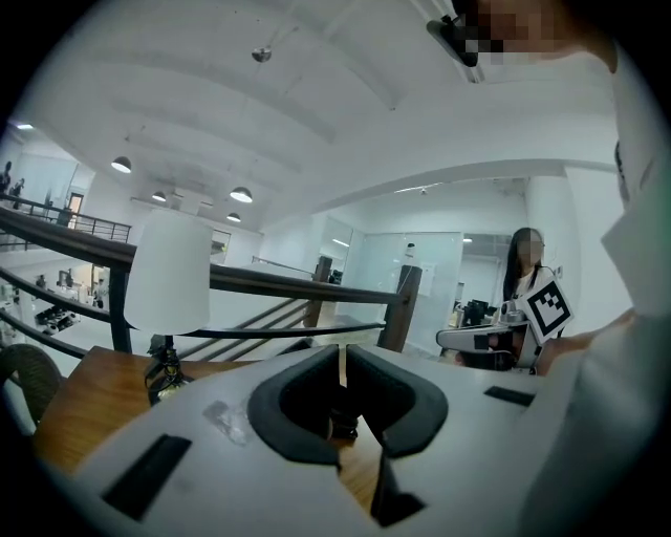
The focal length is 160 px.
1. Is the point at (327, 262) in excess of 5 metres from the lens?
no
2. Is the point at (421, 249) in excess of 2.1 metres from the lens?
yes
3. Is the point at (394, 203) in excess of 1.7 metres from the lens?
yes
